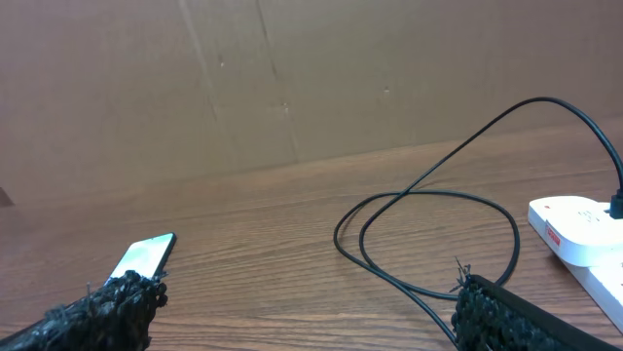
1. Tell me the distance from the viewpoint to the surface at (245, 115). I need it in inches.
24.8 inches.
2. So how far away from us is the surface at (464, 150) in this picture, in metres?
0.532 metres.
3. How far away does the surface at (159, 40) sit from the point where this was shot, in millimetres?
589 millimetres.
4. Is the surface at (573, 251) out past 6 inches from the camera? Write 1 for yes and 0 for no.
1
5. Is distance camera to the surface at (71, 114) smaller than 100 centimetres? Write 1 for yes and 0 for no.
1
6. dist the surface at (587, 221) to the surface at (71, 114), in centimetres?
89.6 centimetres.
